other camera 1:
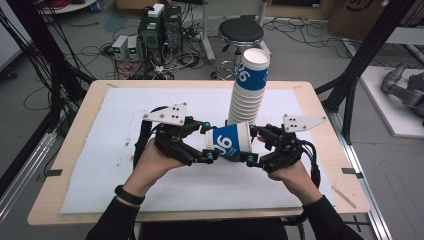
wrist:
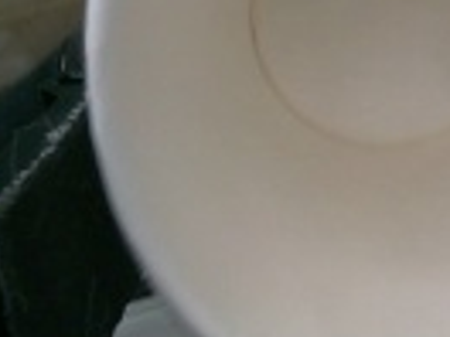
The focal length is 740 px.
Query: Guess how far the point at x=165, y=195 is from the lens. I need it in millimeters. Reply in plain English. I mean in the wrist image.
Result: About 86 mm.
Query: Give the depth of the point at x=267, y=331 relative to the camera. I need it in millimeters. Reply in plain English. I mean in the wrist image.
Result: That's 86 mm.
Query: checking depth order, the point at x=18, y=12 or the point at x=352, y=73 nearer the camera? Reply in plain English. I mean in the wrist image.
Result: Looks like the point at x=352, y=73.
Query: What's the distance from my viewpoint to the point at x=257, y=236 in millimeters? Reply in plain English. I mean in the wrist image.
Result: Roughly 98 mm.
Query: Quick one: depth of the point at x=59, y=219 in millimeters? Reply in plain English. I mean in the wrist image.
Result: Estimated at 84 mm.
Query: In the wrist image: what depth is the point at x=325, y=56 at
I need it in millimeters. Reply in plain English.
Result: I'd estimate 143 mm.
